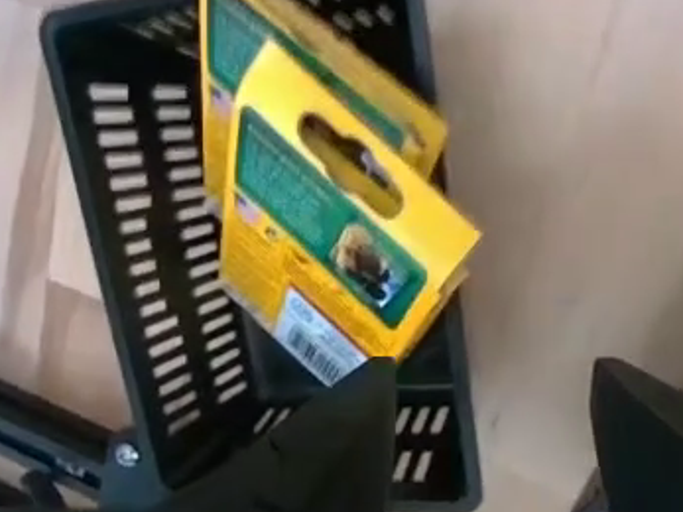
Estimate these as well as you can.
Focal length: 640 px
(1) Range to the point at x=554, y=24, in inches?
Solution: 7.5 in
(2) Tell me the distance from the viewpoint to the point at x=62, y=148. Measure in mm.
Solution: 272 mm
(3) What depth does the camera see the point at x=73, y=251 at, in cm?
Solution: 28.1 cm
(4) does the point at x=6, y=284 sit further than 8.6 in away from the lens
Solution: yes
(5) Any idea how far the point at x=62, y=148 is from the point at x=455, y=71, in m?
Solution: 0.162 m
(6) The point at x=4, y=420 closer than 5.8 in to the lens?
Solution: no
